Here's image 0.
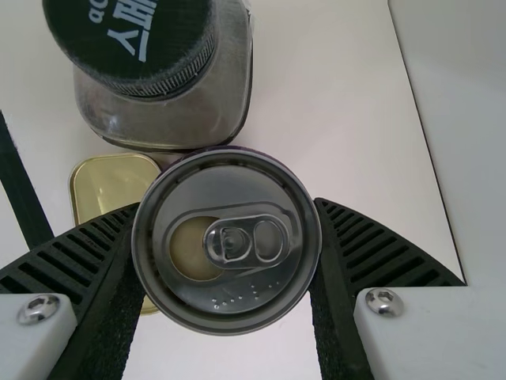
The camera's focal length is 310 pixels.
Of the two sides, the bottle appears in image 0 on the left.
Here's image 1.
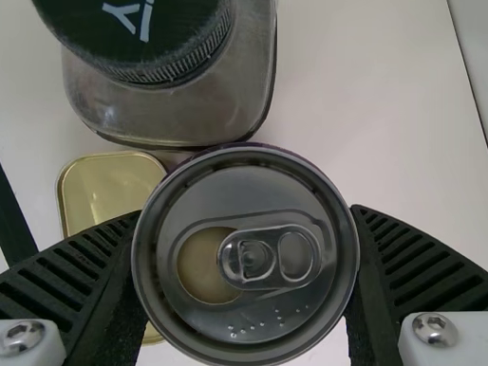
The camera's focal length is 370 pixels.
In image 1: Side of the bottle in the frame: left.
